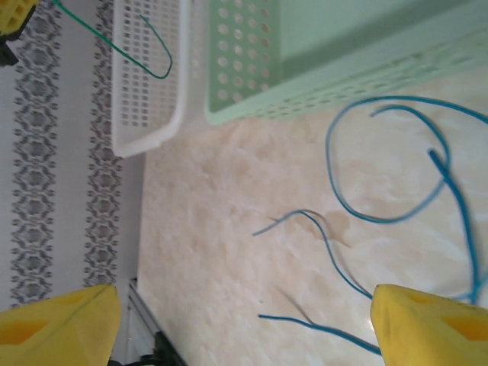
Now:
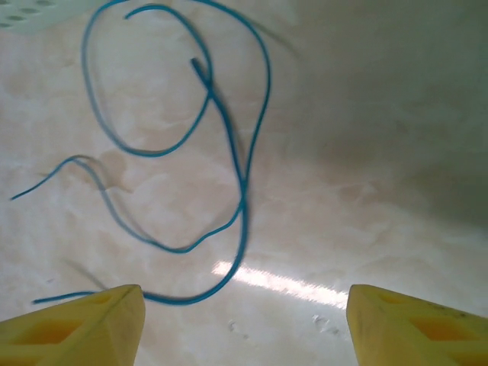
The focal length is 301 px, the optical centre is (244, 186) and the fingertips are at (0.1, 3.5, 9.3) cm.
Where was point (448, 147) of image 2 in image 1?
out of view
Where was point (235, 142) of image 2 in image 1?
[471, 225]
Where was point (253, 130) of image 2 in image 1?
out of view
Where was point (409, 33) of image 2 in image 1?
out of view
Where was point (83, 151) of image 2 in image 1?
[311, 207]
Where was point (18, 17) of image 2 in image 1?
[287, 113]
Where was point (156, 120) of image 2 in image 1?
[385, 193]
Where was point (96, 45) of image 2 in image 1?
[337, 131]
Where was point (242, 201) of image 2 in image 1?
[473, 280]
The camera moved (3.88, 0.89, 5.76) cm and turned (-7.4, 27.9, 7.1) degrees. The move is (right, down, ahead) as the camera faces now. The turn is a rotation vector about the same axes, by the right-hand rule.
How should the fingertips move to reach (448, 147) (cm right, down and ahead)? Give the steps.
Same point in image 1: out of view, so can't triangulate
Depth ≈ 11.2 cm
Right of the camera = (x - centre x) × depth / focal length = (448 - 244) × 11.2 / 301 = 7.6 cm
Down from the camera = (y - centre y) × depth / focal length = (147 - 186) × 11.2 / 301 = -1.5 cm
Offset = (right, down, depth) - fingertips = (7.6, -1.5, 11.2) - (0.1, 3.5, 9.3) = (7.5, -5.0, 1.9) cm
Would the fingertips close on that exact spot? no
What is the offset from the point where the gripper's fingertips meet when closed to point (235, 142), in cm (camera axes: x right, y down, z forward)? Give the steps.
Same point in image 1: (471, 225)
Lens distortion: small
Without the rotation = (471, 225) rotated by (7.4, -27.9, -7.1) degrees = (292, 167)
Parallax in x = 292 - 235 = 57 px
Pixels from centre = 292 - 244 = 48 px
Depth = (focal length × move right - pixels from centre × move ahead) / parallax = (301 × 3.88 - 48 × 5.76) / 57 = (1167.88 - 276.48) / 57 = 891.4 / 57 = 15.6 cm
Right of the camera = (x - centre x) × depth / focal length = (235 - 244) × 15.6 / 301 = -0.5 cm
Down from the camera = (y - centre y) × depth / focal length = (142 - 186) × 15.6 / 301 = -2.3 cm
Offset = (right, down, depth) - fingertips = (-0.5, -2.3, 15.6) - (0.1, 3.5, 9.3) = (-0.6, -5.8, 6.3) cm
Would the fingertips close on that exact spot? no
